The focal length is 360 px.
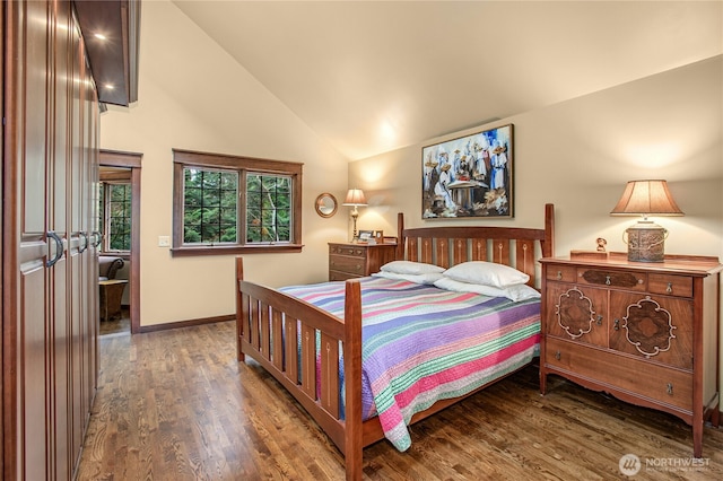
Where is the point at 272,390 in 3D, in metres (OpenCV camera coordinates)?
(-0.66, 1.11, 2.69)

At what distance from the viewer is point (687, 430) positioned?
2.16 m

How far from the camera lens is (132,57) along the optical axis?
2131mm

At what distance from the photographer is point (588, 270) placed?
234 centimetres

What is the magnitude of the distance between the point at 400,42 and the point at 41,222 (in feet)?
9.91

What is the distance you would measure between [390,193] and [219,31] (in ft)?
9.23

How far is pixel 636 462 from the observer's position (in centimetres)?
186

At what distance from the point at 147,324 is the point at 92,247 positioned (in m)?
2.29

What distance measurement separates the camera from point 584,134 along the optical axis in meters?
2.88

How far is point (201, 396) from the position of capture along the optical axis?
2584 millimetres

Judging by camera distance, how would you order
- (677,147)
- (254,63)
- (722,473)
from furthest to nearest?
(254,63)
(677,147)
(722,473)

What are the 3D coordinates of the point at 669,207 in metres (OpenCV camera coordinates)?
(1.87, -0.20, 2.21)

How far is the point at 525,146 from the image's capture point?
3.30 metres

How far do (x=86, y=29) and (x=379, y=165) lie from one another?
12.0ft

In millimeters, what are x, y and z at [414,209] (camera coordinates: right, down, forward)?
(651, -385, 4500)

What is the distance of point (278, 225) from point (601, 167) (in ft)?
12.7

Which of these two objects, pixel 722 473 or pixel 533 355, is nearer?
pixel 722 473

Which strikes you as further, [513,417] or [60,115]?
[513,417]

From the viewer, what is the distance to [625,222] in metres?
2.67

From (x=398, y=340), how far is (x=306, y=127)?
406 centimetres

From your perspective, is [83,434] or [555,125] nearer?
[83,434]

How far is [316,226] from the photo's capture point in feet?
17.8

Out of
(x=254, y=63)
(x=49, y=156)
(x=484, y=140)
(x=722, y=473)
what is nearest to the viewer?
(x=49, y=156)
